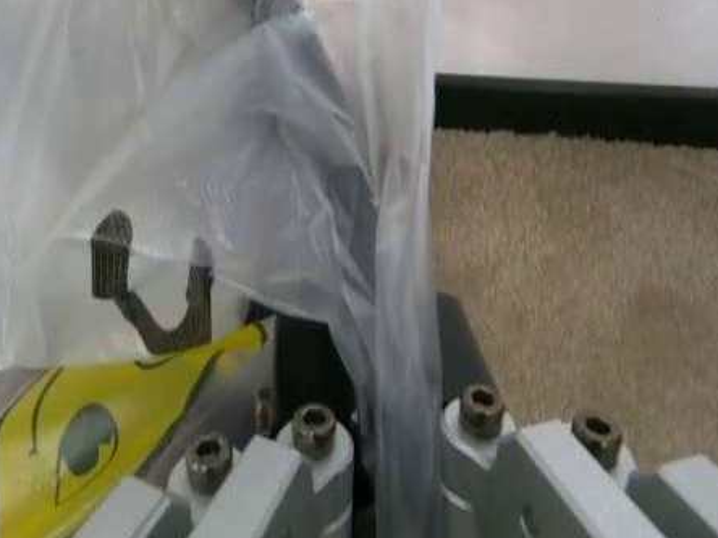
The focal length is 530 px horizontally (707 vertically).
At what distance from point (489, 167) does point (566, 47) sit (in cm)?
10.5

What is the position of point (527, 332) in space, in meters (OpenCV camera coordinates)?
(0.144, 0.041, 0.472)

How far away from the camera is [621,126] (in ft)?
1.816

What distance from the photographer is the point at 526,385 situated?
0.451 meters

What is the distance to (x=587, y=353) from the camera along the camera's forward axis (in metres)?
0.464

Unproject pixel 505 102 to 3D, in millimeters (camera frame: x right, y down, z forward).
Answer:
(144, -125, 548)

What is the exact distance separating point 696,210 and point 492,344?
0.228 metres

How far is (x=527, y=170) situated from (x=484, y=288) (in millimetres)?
119

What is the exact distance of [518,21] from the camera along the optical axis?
497mm

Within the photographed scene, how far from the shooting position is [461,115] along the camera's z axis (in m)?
0.560

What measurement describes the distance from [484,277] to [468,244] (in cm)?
3.0

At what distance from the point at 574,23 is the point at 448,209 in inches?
6.42

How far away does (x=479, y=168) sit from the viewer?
55.1 centimetres

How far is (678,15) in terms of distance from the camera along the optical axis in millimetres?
484

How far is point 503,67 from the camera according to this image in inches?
20.86

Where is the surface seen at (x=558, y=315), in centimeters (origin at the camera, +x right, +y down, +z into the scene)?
(17.2, 3.1, 48.0)

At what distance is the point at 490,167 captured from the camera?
0.553 meters
